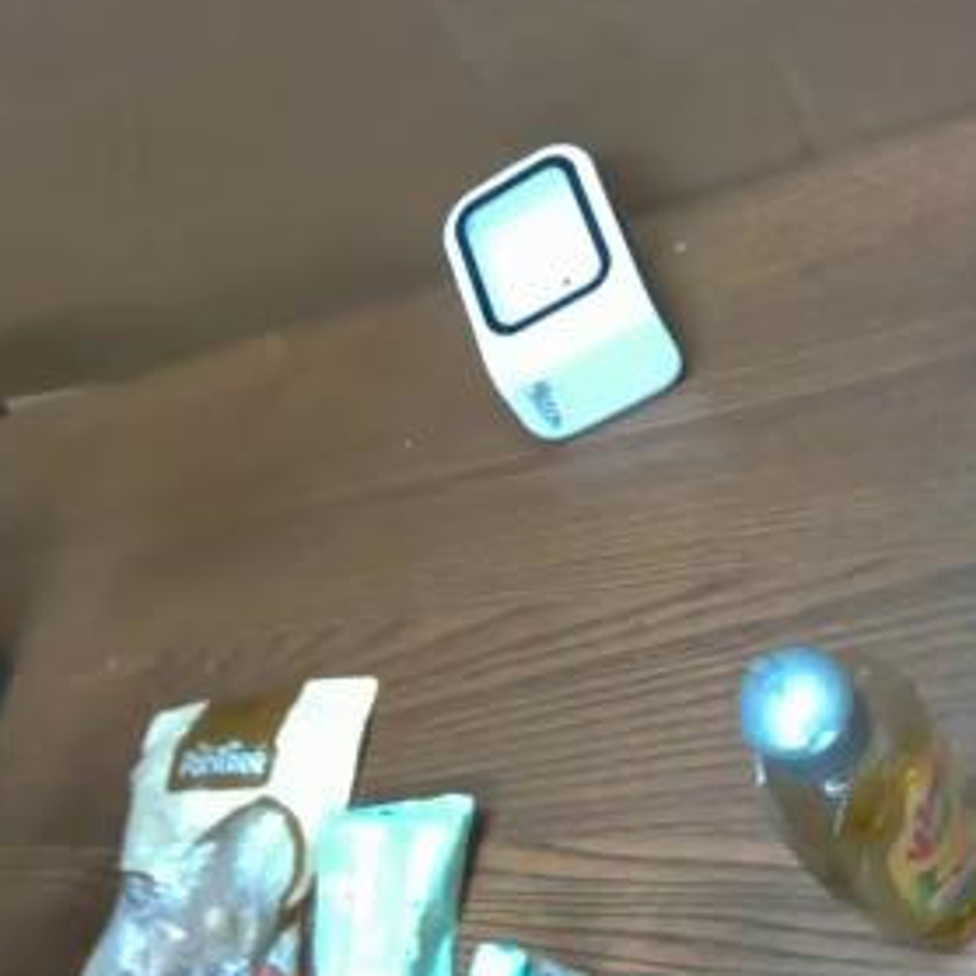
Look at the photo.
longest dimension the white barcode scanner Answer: 13.9 centimeters.
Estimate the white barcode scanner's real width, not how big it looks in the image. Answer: 8.8 centimeters.
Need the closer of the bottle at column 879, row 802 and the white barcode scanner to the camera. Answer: The bottle.
